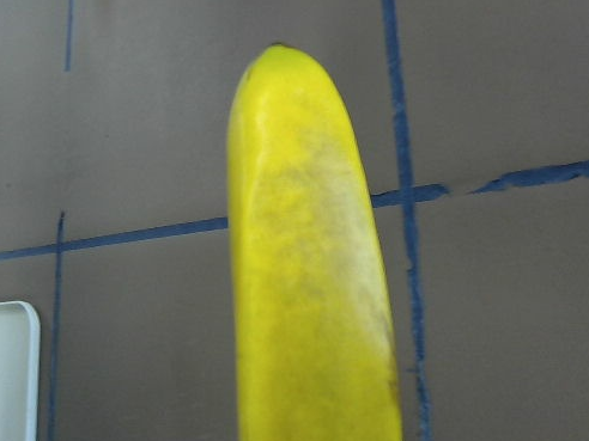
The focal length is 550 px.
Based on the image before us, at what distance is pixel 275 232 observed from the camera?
0.398 ft

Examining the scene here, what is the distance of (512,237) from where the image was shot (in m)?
0.329

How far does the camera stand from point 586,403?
0.301 metres

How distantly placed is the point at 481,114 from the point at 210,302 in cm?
25.4

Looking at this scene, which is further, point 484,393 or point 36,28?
point 36,28

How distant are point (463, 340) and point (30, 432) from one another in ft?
1.544

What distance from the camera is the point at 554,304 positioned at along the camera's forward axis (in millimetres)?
314

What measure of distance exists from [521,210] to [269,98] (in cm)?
24.0

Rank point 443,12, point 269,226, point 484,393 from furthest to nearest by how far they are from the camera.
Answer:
point 443,12 → point 484,393 → point 269,226

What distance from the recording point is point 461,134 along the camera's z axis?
1.157 feet

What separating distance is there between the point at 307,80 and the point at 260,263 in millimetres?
49

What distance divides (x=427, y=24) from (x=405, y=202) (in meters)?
0.122

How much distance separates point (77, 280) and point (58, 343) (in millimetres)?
71

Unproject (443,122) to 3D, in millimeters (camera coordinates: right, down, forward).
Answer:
(96, -63, 360)

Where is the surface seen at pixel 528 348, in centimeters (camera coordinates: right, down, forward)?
(13.0, 7.1, 31.9)

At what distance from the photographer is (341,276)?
119 mm

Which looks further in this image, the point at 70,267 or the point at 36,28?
the point at 36,28

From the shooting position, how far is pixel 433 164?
361mm

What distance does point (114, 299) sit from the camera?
0.529 m

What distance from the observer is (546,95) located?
1.072 feet

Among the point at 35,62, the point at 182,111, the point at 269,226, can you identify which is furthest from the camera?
the point at 35,62

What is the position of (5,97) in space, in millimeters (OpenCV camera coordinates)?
(-382, -163, 706)

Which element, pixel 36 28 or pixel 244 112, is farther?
pixel 36 28
